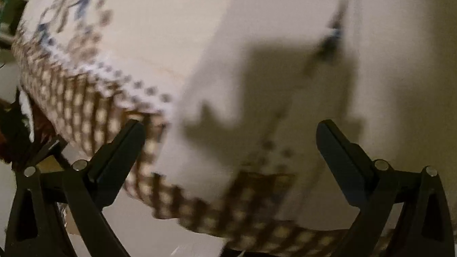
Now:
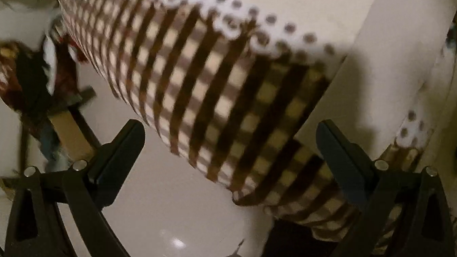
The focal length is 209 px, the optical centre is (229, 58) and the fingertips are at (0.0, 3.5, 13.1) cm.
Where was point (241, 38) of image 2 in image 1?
[112, 96]
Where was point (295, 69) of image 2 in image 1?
[146, 116]
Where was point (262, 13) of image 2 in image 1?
[122, 74]
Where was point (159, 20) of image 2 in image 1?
[71, 86]
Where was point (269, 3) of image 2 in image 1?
[125, 65]
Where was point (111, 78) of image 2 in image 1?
[58, 129]
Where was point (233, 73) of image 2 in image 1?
[111, 123]
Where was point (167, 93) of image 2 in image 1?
[84, 139]
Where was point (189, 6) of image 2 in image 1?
[83, 74]
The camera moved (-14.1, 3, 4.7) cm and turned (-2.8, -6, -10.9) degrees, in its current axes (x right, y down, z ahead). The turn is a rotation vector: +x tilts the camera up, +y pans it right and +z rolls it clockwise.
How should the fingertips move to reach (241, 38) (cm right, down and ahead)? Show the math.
In image 1: (112, 96)
Lens distortion: too large to triangulate
Estimated depth ≈ 20.3 cm
Right of the camera = (x − centre x) × depth / focal length = (241 − 229) × 20.3 / 209 = 1.2 cm
Down from the camera = (y − centre y) × depth / focal length = (38 − 58) × 20.3 / 209 = -1.9 cm
Offset = (right, down, depth) − fingertips = (1.2, -1.9, 20.3) − (0.0, 3.5, 13.1) = (1.2, -5.4, 7.2) cm
Between the fingers? no
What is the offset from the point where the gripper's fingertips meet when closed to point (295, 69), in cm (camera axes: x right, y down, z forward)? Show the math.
In image 1: (146, 116)
Lens distortion: too large to triangulate
Estimated depth ≈ 18.3 cm
Right of the camera ≈ 6.0 cm
Down from the camera ≈ 1.0 cm
Offset = (right, down, depth) − fingertips = (6.0, 1.0, 18.3) − (0.0, 3.5, 13.1) = (6.0, -2.5, 5.2) cm
Between the fingers? no
